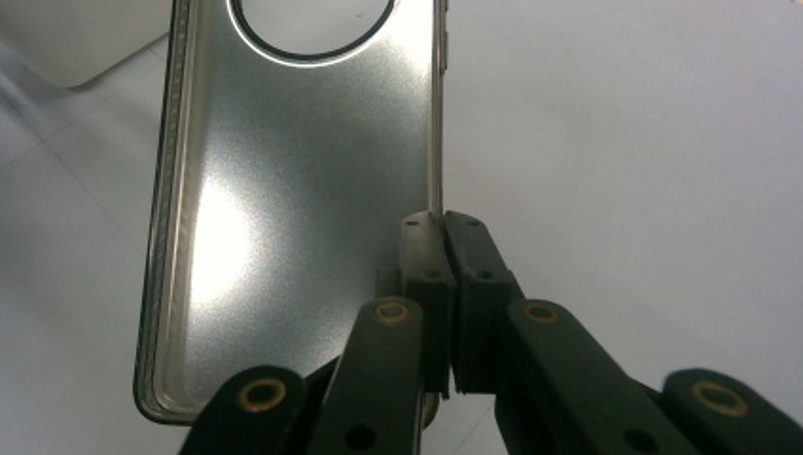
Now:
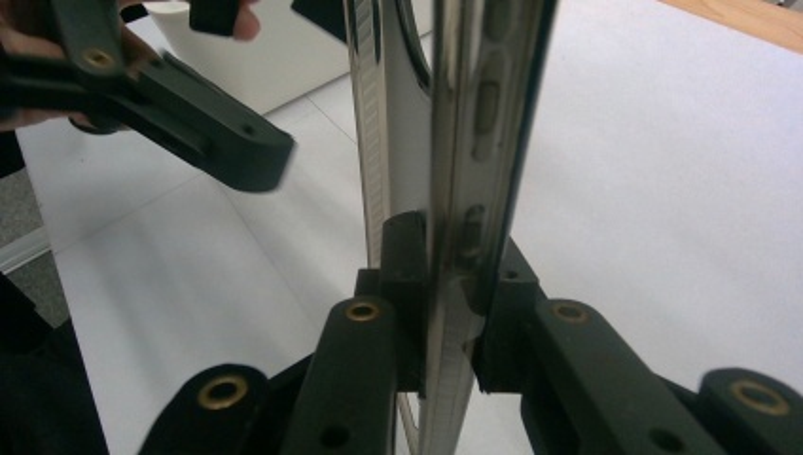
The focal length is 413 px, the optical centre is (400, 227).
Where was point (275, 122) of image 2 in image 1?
[116, 80]
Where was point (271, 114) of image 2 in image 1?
[111, 72]
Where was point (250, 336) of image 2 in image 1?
[100, 305]
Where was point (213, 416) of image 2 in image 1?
on the gripper
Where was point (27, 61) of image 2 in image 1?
moved
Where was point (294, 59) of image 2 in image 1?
[116, 5]
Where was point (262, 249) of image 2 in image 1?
[108, 215]
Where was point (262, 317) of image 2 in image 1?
[111, 284]
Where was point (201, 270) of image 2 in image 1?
[42, 247]
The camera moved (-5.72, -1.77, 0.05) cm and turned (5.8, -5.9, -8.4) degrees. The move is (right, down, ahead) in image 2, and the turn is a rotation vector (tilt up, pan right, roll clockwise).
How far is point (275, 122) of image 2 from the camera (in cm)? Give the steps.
Same point in image 1: (116, 80)
Lens distortion: small
Without the rotation = (116, 80) rotated by (-5.8, 5.9, 8.4) degrees = (201, 100)
Shift in x = 201 - 275 = -74 px
Pixels from centre = 201 - 400 = -199 px
Depth = (focal length × move right - pixels from centre × move ahead) / shift = (413 × (-5.72) - (-199) × 0.05) / (-74) = (-2362.36 - (-9.95)) / (-74) = -2352.41 / (-74) = 31.8 cm
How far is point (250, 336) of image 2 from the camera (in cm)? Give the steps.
Same point in image 1: (100, 305)
Lens distortion: small
Without the rotation = (100, 305) rotated by (-5.8, 5.9, 8.4) degrees = (145, 302)
Shift in x = 145 - 250 = -105 px
Pixels from centre = 145 - 400 = -255 px
Depth = (focal length × move right - pixels from centre × move ahead) / shift = (413 × (-5.72) - (-255) × 0.05) / (-105) = (-2362.36 - (-12.75)) / (-105) = -2349.61 / (-105) = 22.4 cm
